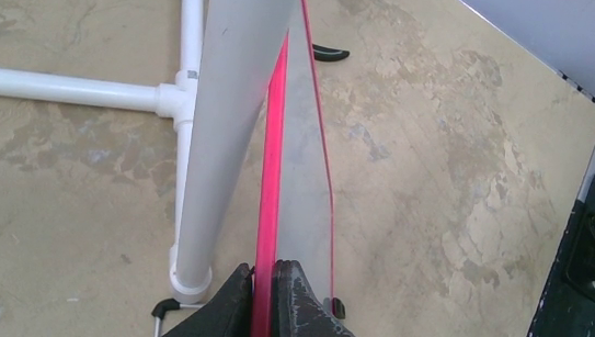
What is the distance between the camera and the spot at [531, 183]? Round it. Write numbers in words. sixty-one centimetres
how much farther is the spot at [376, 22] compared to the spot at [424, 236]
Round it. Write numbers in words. fifteen centimetres
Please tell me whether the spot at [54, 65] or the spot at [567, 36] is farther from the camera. the spot at [567, 36]
